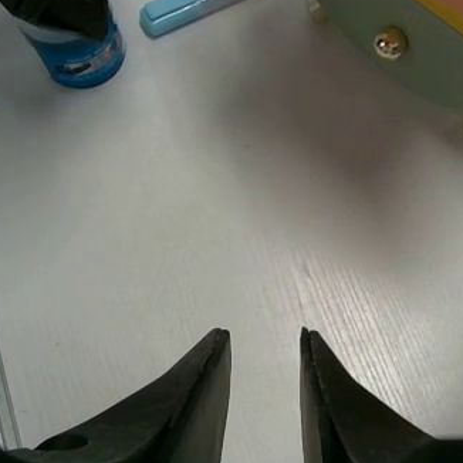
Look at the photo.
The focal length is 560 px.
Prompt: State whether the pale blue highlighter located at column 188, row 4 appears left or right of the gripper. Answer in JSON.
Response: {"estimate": "left"}

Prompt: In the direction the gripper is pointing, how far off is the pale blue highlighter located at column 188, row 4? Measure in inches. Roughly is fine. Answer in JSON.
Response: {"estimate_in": 14}

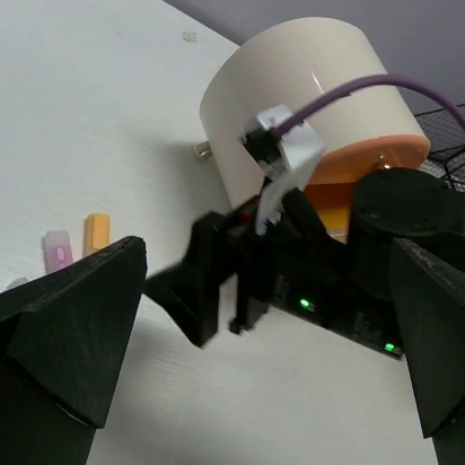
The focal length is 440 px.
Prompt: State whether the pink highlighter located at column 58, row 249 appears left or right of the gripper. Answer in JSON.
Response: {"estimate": "left"}

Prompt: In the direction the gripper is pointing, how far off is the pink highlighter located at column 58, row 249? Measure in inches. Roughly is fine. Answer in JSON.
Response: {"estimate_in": 6}

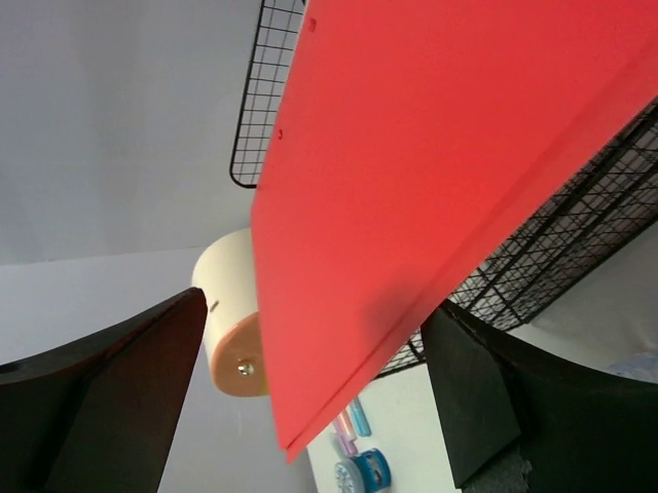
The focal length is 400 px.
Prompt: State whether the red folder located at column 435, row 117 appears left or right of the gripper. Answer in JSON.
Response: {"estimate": "right"}

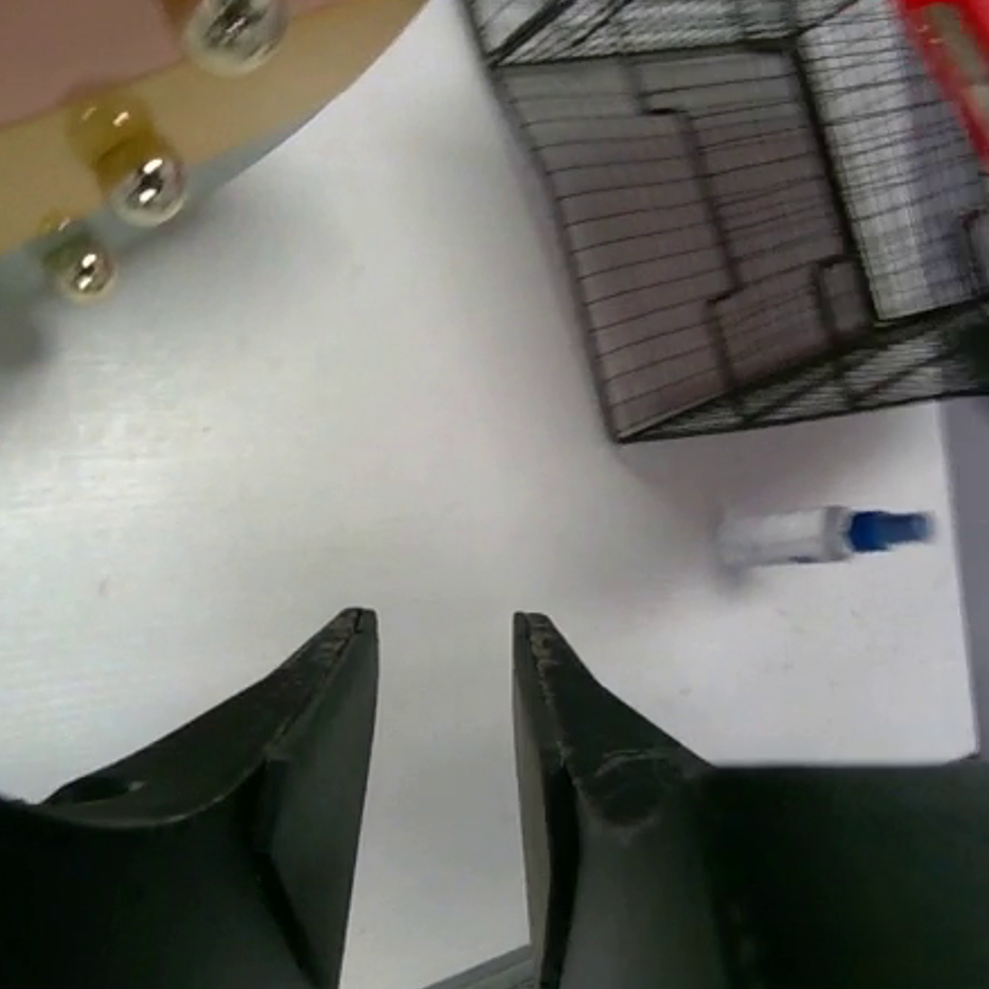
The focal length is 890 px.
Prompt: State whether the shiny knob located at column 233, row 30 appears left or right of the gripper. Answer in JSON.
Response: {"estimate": "left"}

